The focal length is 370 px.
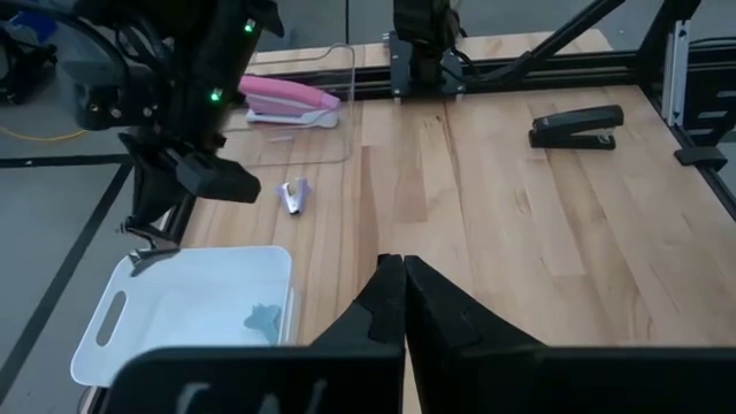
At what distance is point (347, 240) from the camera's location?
0.493 metres

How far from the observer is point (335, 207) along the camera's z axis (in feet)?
1.732

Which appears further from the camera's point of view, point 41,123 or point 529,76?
point 41,123

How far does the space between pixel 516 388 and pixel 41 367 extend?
1791mm

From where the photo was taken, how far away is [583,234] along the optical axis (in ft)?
1.542

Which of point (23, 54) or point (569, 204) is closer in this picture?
point (569, 204)

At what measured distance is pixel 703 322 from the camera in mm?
395

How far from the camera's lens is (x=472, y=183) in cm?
53.4

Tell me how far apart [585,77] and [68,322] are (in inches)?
71.12

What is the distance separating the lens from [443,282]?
3.41 inches

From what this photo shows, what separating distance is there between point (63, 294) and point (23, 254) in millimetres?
350

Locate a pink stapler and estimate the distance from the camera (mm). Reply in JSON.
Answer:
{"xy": [288, 104], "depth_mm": 601}

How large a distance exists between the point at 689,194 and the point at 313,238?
0.506 metres

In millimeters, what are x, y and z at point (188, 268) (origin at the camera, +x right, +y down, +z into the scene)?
(-211, 67, 426)

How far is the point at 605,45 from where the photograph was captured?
70.0 centimetres

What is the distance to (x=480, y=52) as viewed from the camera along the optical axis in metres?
0.726

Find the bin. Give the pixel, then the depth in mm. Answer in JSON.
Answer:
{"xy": [189, 311], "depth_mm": 447}

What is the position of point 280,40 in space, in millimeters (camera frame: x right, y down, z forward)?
(-617, -1152, 2513)

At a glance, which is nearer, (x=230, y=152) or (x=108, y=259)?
(x=230, y=152)
